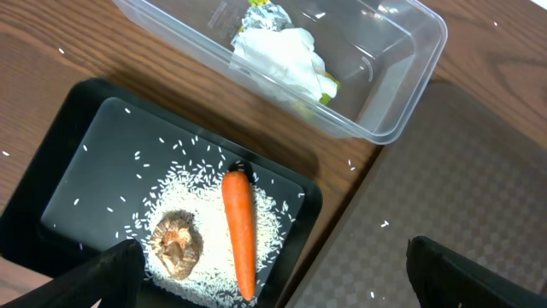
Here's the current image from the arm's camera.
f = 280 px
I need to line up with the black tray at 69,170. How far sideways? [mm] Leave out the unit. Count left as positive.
220
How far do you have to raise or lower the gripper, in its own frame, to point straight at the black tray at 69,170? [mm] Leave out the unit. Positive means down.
73
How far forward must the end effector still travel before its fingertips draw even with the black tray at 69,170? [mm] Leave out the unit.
186
